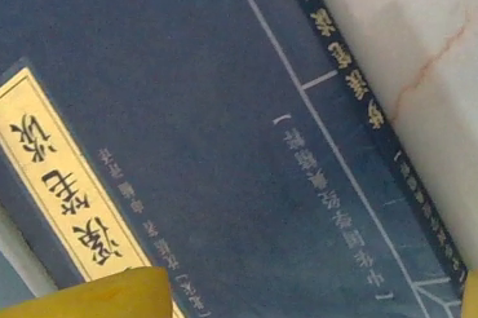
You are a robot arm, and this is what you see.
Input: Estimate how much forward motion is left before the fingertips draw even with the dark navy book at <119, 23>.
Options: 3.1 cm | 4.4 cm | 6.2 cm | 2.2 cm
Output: 4.4 cm
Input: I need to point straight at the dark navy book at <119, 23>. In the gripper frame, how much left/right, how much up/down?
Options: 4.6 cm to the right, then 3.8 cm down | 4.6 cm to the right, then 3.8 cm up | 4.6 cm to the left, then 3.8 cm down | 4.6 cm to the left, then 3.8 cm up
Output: 4.6 cm to the left, then 3.8 cm up
